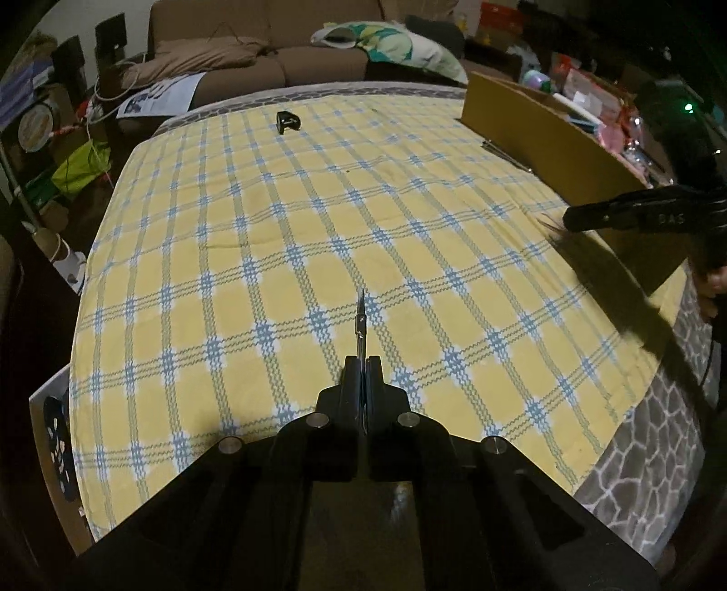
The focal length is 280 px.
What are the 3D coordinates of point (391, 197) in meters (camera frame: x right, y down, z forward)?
(0.024, -0.075, 0.210)

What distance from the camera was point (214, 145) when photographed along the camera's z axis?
0.257 meters

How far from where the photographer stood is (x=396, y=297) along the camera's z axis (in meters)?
0.157

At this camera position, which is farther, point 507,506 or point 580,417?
point 580,417

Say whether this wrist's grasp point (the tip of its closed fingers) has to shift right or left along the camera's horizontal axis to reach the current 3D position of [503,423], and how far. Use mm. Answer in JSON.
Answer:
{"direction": "right", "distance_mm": 72}

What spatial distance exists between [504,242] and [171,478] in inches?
10.22

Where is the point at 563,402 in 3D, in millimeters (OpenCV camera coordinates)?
(118, 63, 123)

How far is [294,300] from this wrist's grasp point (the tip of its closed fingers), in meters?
0.052

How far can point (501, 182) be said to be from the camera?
255 millimetres

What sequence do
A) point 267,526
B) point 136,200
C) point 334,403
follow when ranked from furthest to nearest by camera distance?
point 136,200 > point 334,403 > point 267,526

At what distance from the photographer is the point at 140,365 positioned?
118 millimetres

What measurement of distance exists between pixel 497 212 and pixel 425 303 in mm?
124

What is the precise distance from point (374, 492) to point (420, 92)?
611 millimetres

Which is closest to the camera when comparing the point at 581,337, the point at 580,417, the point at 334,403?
the point at 334,403

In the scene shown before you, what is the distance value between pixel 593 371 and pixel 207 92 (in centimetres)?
105.9

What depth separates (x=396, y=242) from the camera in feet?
0.595

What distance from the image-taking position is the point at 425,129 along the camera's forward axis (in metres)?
0.316

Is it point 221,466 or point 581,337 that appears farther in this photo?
point 581,337

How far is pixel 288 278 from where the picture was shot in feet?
0.521

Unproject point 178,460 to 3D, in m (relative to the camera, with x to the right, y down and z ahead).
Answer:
(-0.086, 0.079, 0.094)

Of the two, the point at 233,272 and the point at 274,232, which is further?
the point at 274,232

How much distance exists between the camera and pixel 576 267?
19.0 centimetres

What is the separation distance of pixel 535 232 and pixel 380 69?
967 millimetres

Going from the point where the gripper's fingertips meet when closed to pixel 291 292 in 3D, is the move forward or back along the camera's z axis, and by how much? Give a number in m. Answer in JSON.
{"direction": "forward", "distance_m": 0.023}

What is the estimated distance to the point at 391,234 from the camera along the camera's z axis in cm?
18.6

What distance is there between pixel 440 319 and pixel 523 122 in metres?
0.301

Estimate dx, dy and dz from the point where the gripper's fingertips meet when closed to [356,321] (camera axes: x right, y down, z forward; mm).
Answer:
(-2, -21, 12)
